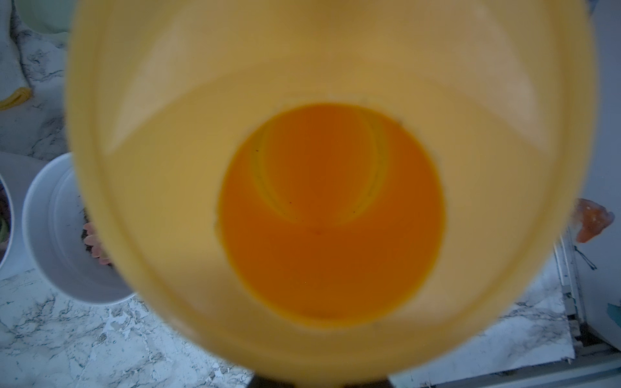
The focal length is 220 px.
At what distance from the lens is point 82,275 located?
0.197 m

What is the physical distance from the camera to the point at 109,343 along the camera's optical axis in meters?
0.312

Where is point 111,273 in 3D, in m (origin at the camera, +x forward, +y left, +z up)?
(0.209, 0.192, -0.072)

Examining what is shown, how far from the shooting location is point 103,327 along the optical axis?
0.312 metres

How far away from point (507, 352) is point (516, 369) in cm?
2.6

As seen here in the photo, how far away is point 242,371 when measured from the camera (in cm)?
30.9

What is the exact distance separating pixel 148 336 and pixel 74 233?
0.190m

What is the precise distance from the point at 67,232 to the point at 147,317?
172 mm

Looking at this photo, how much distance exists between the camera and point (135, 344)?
1.021ft

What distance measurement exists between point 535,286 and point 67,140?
0.683 meters

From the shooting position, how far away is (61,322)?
31.3 centimetres

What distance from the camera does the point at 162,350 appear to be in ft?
1.019

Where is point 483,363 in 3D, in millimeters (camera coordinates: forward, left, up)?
(303, -241, -222)

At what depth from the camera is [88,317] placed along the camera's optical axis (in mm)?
312

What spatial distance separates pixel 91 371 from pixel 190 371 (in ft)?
0.479

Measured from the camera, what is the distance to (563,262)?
0.980 feet

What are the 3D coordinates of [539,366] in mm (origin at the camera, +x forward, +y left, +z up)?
(303, -319, -226)
